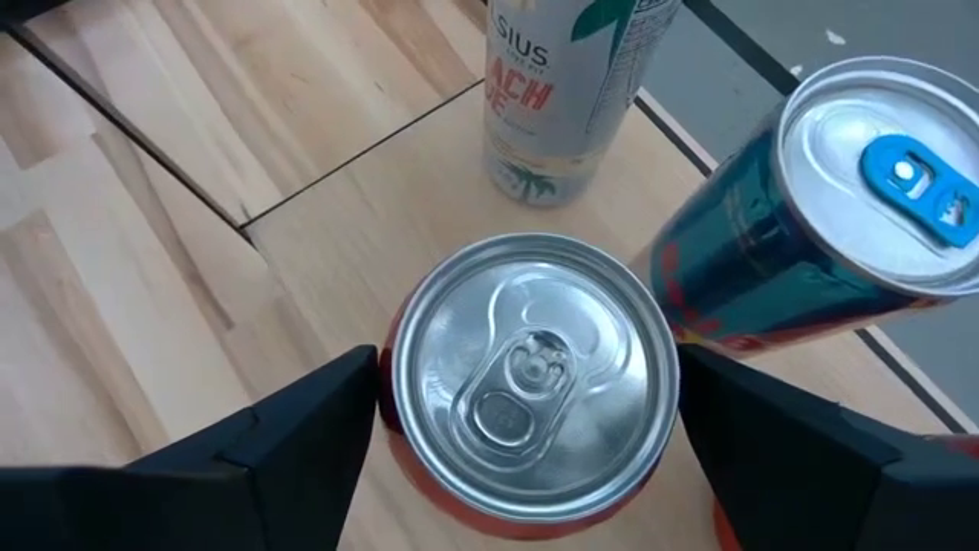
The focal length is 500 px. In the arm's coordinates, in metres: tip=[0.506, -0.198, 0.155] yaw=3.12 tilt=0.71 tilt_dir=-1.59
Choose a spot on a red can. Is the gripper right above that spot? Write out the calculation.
Red can: pixel (526, 368)
Where the gripper would land: (532, 363)
Error right in the image ≈ -0.003 m
Error up in the image ≈ -0.003 m
Image right, in the arm's axes = (cos(yaw), sin(yaw)) = (cos(3.12), sin(3.12)) = (-1.000, 0.022)
Image up, in the arm's axes = (-sin(yaw), cos(yaw)) = (-0.022, -1.000)
Move = error right × image right + error up × image up = -0.003 × (-1.000, 0.022) + (-0.003) × (-0.022, -1.000) = (0.003, 0.003) m
New position = tip + move = (0.506, -0.198) + (0.003, 0.003) = (0.509, -0.195) m
Length of the move = √(0.003² + 0.003²) = 0.004 m
Lined up (within 0.02 m)? 0.004 < 0.02, so yes
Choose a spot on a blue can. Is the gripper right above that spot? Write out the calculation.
Blue can: pixel (834, 230)
Where the gripper would land: (532, 363)
Error right in the image ≈ 0.056 m
Error up in the image ≈ 0.021 m
Image right, in the arm's axes = (cos(yaw), sin(yaw)) = (cos(3.12), sin(3.12)) = (-1.000, 0.022)
Image up, in the arm's axes = (-sin(yaw), cos(yaw)) = (-0.022, -1.000)
Move = error right × image right + error up × image up = 0.056 × (-1.000, 0.022) + 0.021 × (-0.022, -1.000) = (-0.056, -0.020) m
New position = tip + move = (0.506, -0.198) + (-0.056, -0.020) = (0.450, -0.218) m
Length of the move = √((-0.056)² + (-0.020)²) = 0.059 m
Lined up (within 0.02 m)? 0.059 ≥ 0.02, so no
